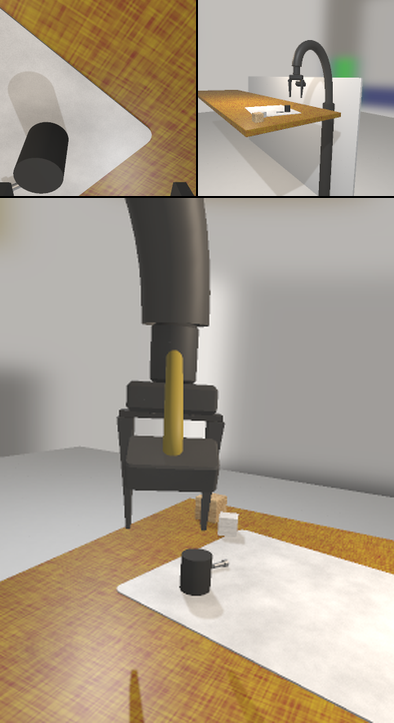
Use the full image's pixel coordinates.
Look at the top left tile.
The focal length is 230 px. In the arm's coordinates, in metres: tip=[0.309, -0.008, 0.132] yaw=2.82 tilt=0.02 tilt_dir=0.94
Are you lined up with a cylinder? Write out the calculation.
Cylinder: pixel (42, 159)
Spot straight below the gripper: (91, 98)
Error right in the image ≈ -0.032 m
Error up in the image ≈ -0.022 m
Image right, in the arm's axes = (cos(yaw), sin(yaw)) = (cos(2.82), sin(2.82)) = (-0.949, 0.316)
Image up, in the arm's axes = (-sin(yaw), cos(yaw)) = (-0.316, -0.949)
Move = error right × image right + error up × image up = -0.032 × (-0.949, 0.316) + (-0.022) × (-0.316, -0.949) = (0.037, 0.011) m
New position = tip + move = (0.309, -0.008) + (0.037, 0.011) = (0.346, 0.003) m
Length of the move = √(0.037² + 0.011²) = 0.039 m
Lined up (within 0.02 m)? 0.039 ≥ 0.02, so no
